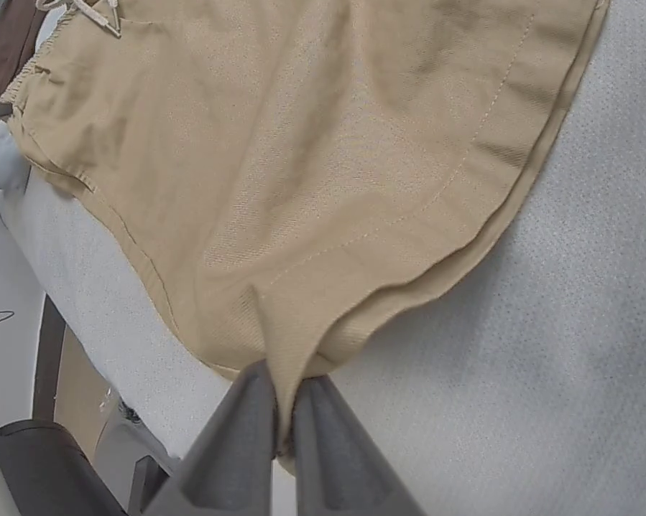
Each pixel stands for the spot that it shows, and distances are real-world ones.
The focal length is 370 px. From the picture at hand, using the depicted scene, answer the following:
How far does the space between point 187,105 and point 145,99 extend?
0.045m

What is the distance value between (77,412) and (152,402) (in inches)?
50.01

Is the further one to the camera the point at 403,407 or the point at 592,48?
the point at 403,407

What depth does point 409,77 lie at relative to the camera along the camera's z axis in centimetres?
13.1

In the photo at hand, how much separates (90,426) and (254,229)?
1.337m

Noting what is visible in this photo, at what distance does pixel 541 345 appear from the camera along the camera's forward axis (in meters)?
0.113

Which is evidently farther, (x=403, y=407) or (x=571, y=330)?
(x=403, y=407)

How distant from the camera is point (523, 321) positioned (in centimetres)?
11.6

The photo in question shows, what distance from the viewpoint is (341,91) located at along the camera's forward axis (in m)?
0.142

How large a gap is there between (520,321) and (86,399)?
4.529 ft

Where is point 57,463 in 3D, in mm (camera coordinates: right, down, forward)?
(-230, 201, 278)

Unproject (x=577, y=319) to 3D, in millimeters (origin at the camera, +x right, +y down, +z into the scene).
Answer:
(79, 22, 107)

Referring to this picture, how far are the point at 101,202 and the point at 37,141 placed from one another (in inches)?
4.35

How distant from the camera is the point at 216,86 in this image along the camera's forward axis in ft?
0.607

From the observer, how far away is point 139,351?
23.0 centimetres

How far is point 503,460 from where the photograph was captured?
0.120m

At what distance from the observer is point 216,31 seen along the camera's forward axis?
0.608 ft

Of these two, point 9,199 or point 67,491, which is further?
point 9,199

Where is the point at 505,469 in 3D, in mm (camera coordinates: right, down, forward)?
(63, 75, 119)

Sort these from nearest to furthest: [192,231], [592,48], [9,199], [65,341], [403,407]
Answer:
[592,48] < [403,407] < [192,231] < [9,199] < [65,341]

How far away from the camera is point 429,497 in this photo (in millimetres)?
133

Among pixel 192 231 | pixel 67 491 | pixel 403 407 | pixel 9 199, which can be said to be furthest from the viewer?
pixel 9 199

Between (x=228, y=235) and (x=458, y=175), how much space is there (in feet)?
0.307
